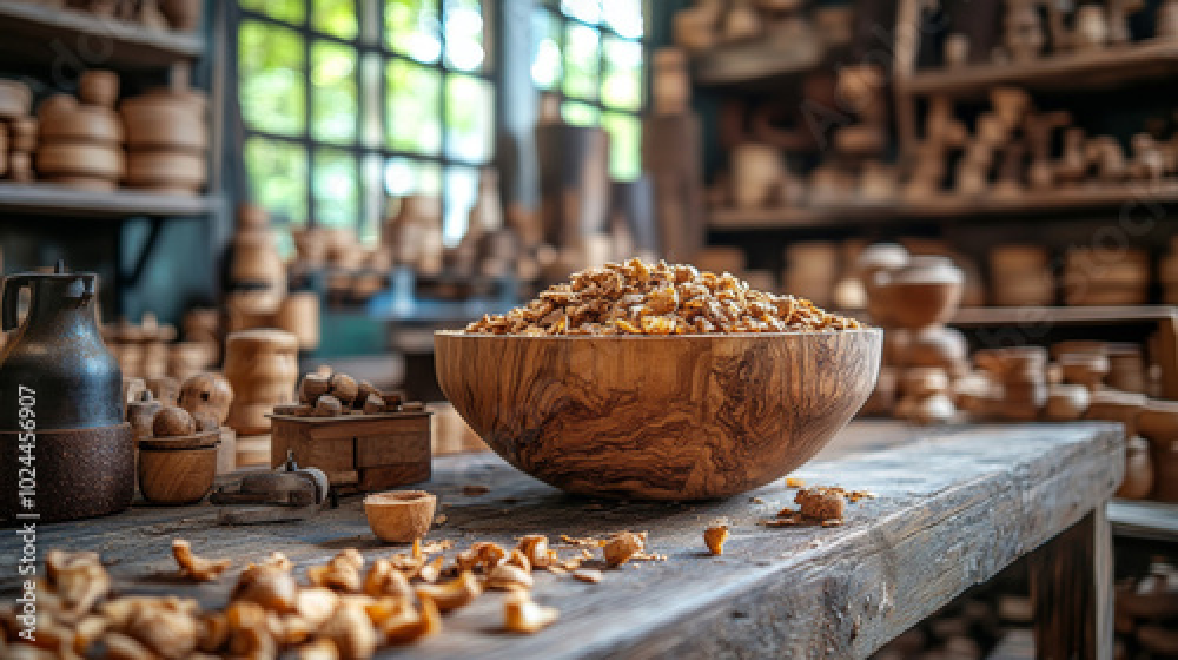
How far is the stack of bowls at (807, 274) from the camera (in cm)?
364.8
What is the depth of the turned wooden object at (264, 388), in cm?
135.1
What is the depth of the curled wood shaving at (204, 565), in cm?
71.5
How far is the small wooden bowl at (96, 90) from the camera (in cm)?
244.1
